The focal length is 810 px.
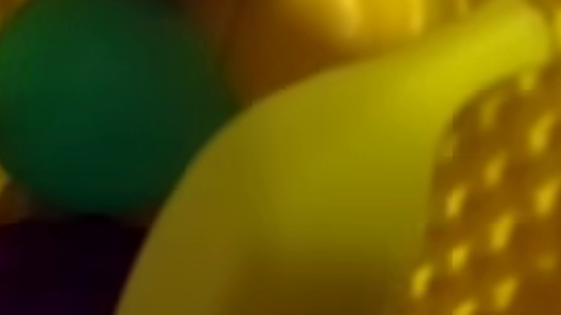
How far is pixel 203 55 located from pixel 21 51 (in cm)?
4.5

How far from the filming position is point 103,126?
0.186m

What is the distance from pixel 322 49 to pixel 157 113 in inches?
2.87

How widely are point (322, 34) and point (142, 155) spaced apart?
78mm

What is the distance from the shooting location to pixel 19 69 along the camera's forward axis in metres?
0.183

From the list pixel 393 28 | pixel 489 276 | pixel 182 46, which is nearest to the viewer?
pixel 182 46

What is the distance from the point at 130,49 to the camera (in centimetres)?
18.6

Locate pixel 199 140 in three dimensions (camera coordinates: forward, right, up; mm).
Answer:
(198, -20, 4)

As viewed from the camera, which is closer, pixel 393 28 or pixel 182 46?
pixel 182 46

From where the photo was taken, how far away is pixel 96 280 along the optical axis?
8.28 inches

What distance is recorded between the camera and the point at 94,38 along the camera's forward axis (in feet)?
0.602

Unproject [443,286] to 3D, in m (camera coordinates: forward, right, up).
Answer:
(0.233, 0.048, -0.038)

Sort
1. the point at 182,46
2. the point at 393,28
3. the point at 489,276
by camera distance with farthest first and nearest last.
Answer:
1. the point at 393,28
2. the point at 489,276
3. the point at 182,46

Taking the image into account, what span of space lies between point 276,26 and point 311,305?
0.158m

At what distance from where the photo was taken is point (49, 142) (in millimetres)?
186

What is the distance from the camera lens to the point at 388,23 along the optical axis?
0.246m

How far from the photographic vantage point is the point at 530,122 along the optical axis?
21.5cm

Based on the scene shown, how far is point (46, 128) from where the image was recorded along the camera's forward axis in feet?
0.606

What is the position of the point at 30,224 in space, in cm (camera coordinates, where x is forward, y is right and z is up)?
(22.3, -7.1, -1.9)

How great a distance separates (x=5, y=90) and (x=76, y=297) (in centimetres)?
5.9

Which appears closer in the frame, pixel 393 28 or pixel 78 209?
pixel 78 209

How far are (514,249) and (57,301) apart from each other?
123 millimetres
